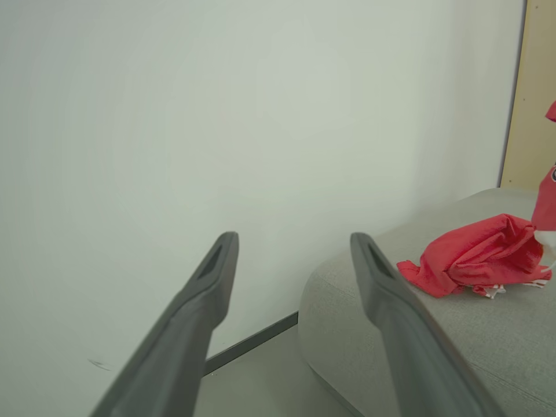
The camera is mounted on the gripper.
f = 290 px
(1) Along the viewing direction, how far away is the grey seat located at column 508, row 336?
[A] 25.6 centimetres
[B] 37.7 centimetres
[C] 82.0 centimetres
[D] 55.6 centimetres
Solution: [B]
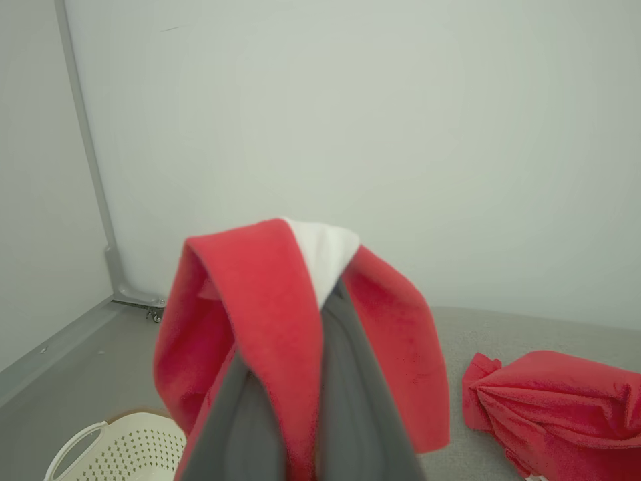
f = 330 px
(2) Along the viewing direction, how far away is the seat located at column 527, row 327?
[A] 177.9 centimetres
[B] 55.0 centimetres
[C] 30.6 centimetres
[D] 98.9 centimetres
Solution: [B]
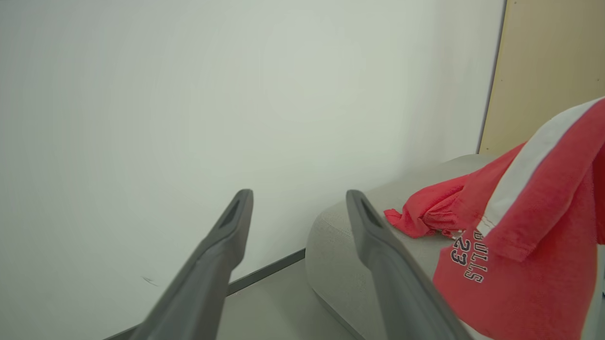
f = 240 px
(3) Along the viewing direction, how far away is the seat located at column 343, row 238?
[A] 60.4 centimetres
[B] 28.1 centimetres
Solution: [A]
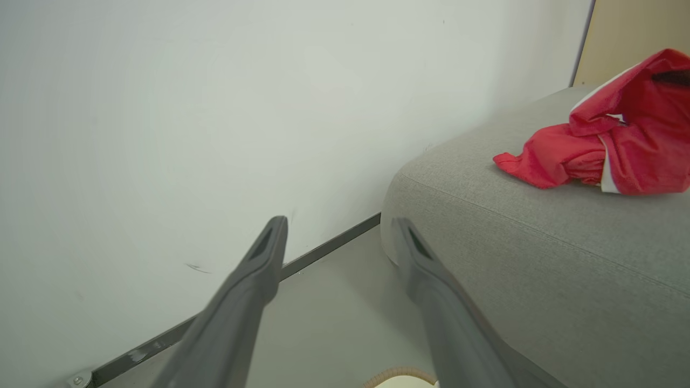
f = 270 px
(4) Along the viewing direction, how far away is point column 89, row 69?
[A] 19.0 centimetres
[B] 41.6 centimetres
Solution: [B]
